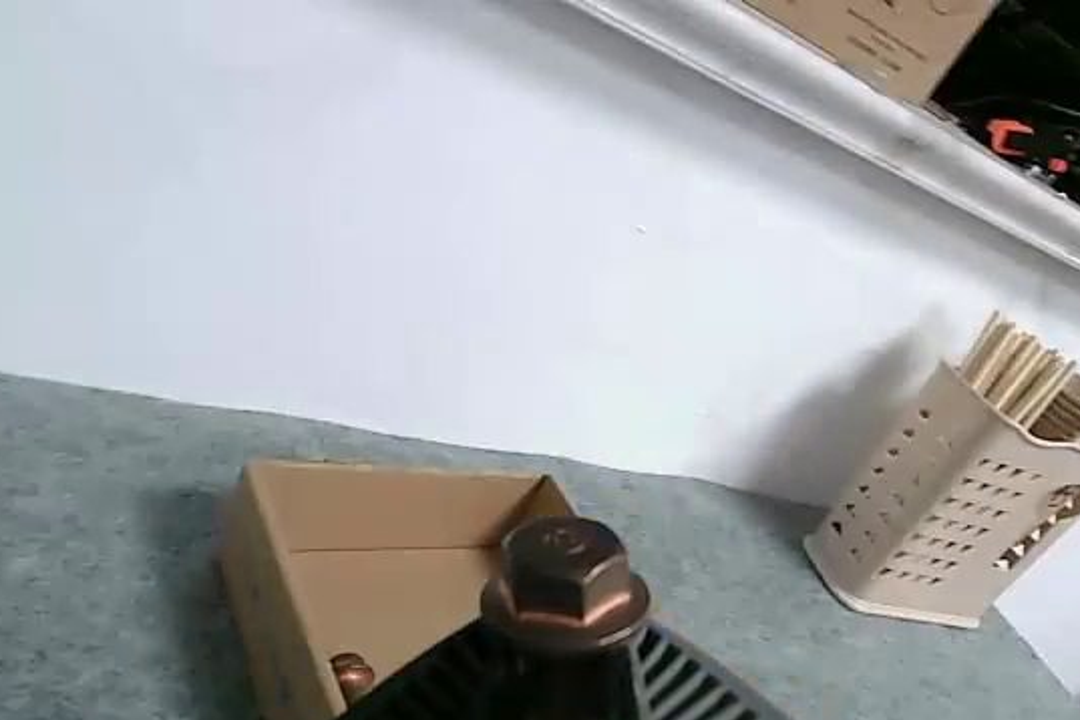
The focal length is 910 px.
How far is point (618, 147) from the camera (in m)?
0.444
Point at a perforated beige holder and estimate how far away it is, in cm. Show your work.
Pixel: (970, 503)
Opposite edges: (849, 604), (1078, 372)
Size in the image = sqrt((1078 - 849)**2 + (604 - 372)**2) = 326 px
Actual size ~ 20.6 cm
Depth = focal length * actual size / size in the image = 910 * 20.6 / 326 = 57.5 cm
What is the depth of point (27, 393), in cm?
40.0
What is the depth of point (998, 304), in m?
0.625
